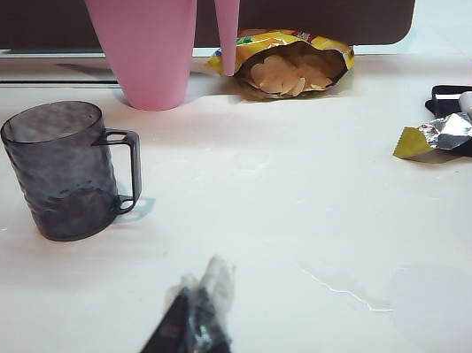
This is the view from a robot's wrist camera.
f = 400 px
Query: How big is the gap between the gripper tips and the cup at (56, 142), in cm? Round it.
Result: 24
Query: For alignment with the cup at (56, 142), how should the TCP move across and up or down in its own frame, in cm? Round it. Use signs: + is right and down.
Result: [-12, 8]
